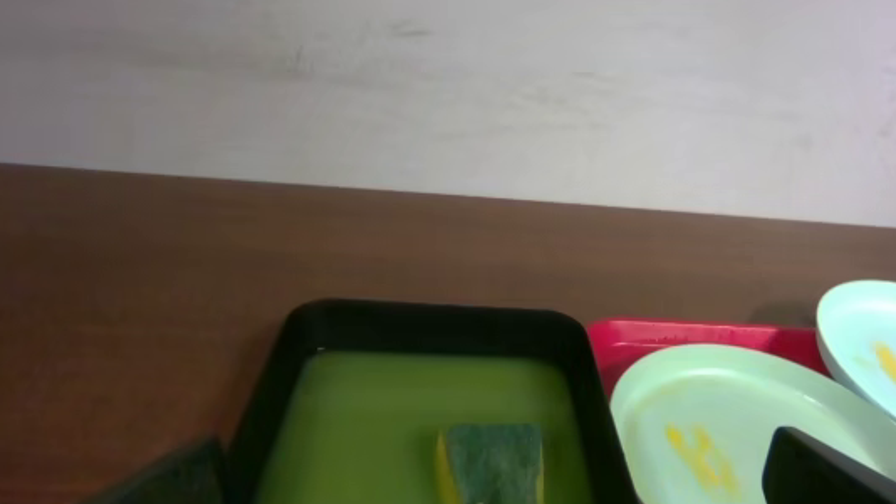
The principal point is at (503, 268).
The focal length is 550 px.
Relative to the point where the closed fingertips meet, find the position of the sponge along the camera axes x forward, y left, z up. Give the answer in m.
(0.169, 0.004, -0.066)
